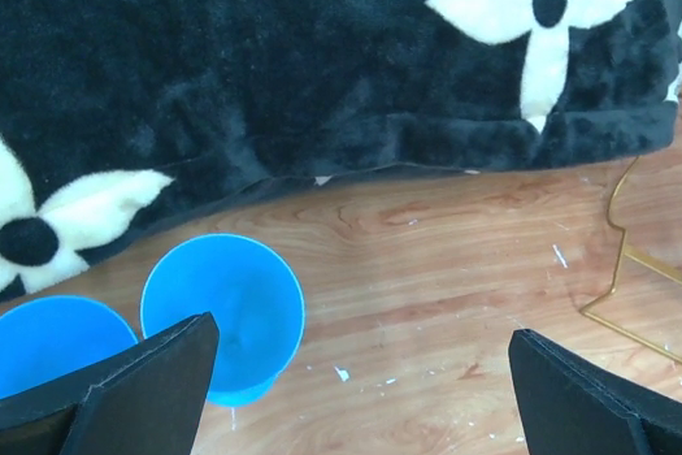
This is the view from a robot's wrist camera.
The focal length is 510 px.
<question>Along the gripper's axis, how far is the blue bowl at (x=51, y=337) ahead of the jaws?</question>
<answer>6 cm</answer>
